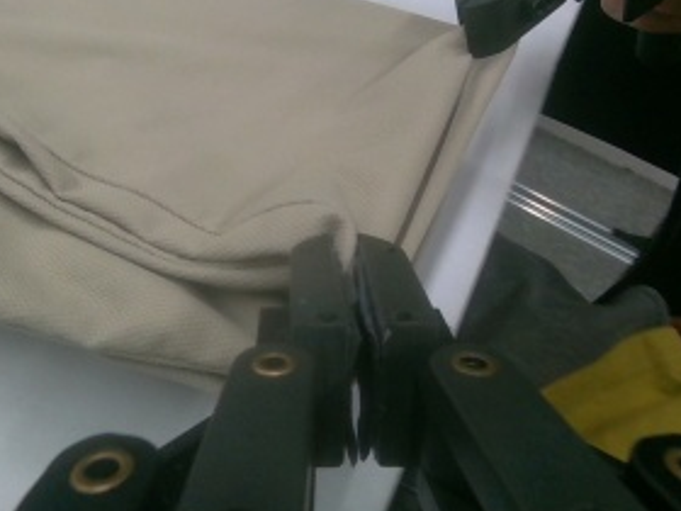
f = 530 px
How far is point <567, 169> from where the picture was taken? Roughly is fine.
53 inches.

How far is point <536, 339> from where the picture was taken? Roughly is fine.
11 inches.

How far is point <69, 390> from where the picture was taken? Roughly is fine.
5 inches.

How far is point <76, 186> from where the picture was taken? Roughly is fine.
5 inches.

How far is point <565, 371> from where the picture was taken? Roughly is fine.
11 inches.

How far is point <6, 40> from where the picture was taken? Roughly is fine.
7 inches.

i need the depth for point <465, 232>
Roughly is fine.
8 inches.

